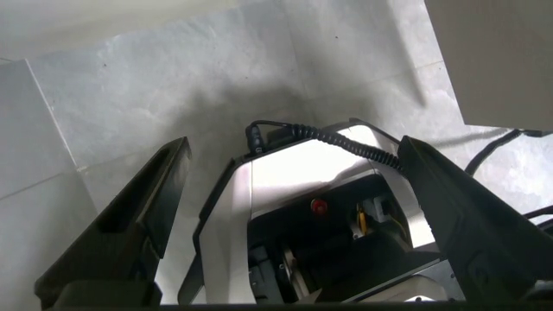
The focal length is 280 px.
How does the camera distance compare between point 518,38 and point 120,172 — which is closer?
point 518,38

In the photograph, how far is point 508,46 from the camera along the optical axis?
1.511 ft

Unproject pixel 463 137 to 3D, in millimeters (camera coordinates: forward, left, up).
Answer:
(807, -543, 62)

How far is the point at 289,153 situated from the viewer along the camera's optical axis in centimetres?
46.8

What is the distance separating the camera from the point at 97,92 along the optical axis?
1.947 ft

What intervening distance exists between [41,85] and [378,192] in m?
0.714

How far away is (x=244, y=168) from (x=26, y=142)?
1.298 feet

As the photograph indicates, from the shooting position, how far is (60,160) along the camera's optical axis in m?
0.578

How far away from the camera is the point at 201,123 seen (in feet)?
2.146

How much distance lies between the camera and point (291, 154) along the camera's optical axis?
1.543ft

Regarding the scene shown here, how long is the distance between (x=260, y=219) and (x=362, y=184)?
0.657 ft

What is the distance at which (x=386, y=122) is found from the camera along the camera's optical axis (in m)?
0.752

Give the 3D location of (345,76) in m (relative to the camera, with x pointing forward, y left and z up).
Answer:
(0.691, -0.170, 0.204)

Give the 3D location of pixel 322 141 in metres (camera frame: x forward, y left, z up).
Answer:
(0.470, -0.077, 0.030)

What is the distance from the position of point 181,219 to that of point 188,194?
72mm

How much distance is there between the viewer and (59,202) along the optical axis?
1.746ft

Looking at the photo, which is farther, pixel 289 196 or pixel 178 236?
pixel 178 236

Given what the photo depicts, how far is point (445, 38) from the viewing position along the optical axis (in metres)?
0.572

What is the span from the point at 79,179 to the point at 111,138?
0.118 metres

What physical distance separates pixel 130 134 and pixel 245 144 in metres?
0.263

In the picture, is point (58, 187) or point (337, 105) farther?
point (337, 105)
